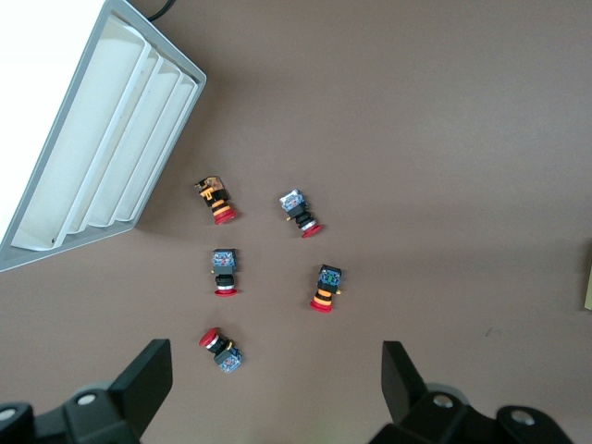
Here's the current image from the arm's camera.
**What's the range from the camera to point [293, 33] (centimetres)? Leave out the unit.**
56.5

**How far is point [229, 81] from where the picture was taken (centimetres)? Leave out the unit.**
57.8

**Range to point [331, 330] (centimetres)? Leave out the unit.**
63.8

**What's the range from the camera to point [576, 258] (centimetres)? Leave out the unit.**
60.9

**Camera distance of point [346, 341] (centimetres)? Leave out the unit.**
64.1

